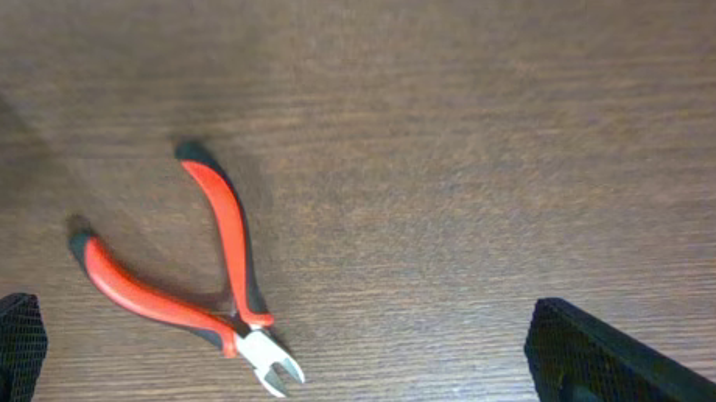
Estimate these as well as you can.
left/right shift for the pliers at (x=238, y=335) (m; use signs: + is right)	-0.019
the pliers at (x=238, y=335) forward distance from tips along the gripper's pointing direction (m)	0.080
